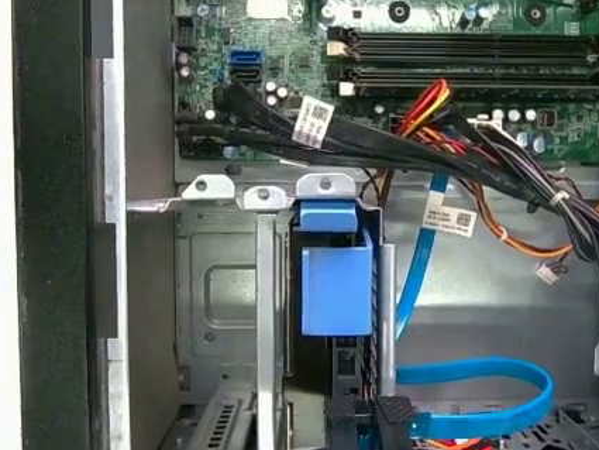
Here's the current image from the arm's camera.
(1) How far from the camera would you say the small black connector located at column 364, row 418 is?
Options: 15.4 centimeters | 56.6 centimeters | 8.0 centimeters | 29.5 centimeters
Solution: 15.4 centimeters
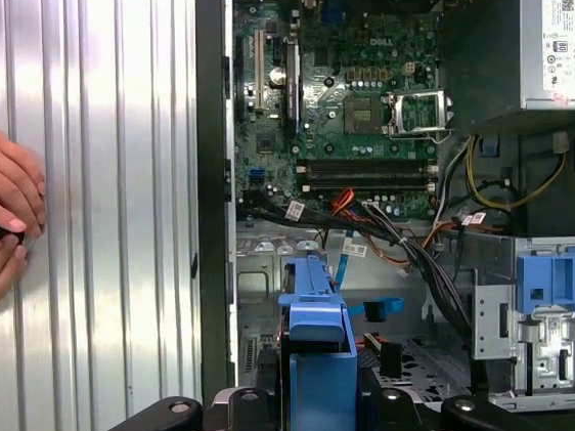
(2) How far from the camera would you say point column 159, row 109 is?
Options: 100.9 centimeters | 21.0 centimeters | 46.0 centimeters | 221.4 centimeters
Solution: 46.0 centimeters
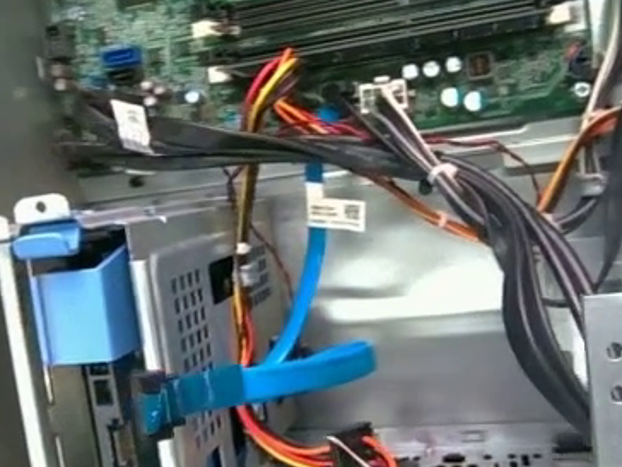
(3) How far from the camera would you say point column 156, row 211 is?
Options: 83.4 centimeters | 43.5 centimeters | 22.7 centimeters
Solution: 22.7 centimeters
